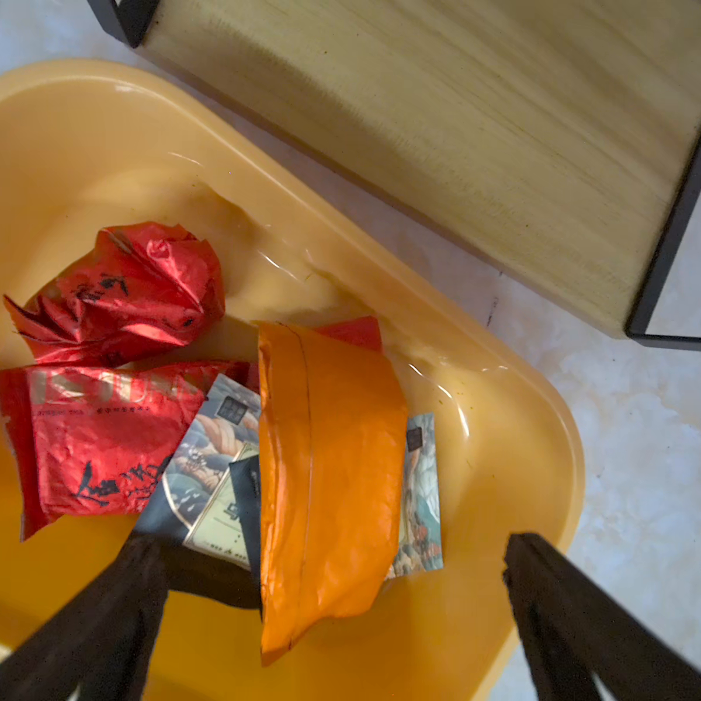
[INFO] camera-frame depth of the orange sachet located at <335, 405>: 14.5 centimeters
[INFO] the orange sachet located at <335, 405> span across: 5.5 centimeters
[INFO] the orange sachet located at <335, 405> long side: 10.9 centimeters
